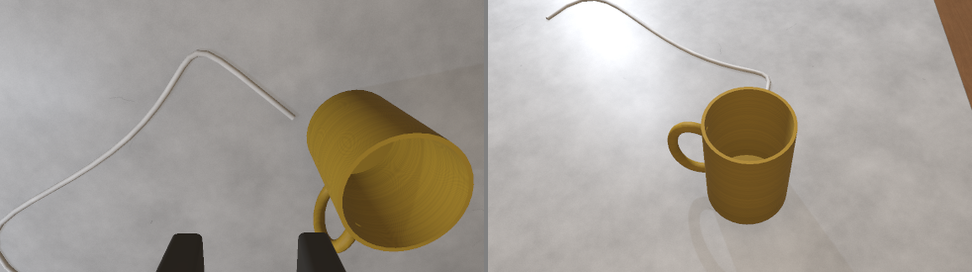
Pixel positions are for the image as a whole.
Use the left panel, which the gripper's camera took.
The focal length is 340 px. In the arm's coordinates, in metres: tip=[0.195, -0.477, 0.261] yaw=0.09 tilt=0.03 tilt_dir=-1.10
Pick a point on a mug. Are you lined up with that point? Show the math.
Mug: at (391, 179)
Where the gripper would land: (246, 91)
Offset right in the picture ≈ 0.122 m
Offset up in the picture ≈ -0.068 m
Picture right, in the arm's axes = (cos(yaw), sin(yaw)) = (cos(0.09), sin(0.09)) = (0.996, 0.090)
Picture up, in the arm's axes = (-sin(yaw), cos(yaw)) = (-0.090, 0.996)
Move = offset right × picture right + offset up × picture up = 0.122 × (0.996, 0.090) + (-0.068) × (-0.090, 0.996) = (0.128, -0.057) m
Goal = tip + move = (0.195, -0.477) + (0.128, -0.057) = (0.323, -0.534) m
Distance to move = √(0.128² + (-0.057)²) = 0.140 m
Lined up (within 0.02 m)? 0.140 ≥ 0.02, so no
